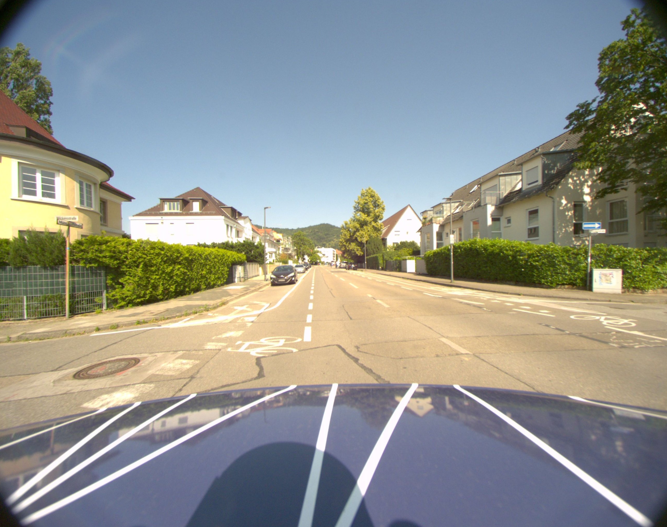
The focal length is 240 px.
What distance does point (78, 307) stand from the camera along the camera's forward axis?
7.22 metres

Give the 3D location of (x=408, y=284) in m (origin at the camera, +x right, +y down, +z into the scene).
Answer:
(5.62, 1.57, 17.56)

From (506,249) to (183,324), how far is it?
636 inches

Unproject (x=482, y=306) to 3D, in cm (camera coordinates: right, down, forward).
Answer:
(538, 156, 844)

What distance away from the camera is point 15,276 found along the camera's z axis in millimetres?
6392

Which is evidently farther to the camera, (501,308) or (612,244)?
(612,244)

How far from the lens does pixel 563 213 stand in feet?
51.8

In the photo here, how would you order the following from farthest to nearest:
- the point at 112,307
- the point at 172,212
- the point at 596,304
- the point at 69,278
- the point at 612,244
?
the point at 172,212
the point at 612,244
the point at 596,304
the point at 112,307
the point at 69,278

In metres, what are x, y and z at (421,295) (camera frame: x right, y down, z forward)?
(4.38, 1.58, 11.70)

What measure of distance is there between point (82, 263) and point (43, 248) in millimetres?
827

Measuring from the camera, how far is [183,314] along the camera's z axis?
7747mm

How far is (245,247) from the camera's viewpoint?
27647 mm

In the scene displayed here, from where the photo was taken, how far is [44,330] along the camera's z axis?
6.22 m

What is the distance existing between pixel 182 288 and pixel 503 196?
2483 centimetres

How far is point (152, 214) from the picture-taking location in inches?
1276

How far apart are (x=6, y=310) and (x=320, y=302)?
29.2 feet

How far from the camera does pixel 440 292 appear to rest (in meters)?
12.5

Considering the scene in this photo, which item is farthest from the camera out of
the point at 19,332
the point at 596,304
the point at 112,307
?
the point at 596,304

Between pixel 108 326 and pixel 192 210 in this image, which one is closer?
pixel 108 326

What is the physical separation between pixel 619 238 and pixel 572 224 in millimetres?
2798

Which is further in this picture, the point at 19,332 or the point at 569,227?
the point at 569,227

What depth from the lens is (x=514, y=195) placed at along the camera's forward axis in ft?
63.9

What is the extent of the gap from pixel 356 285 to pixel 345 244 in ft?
135
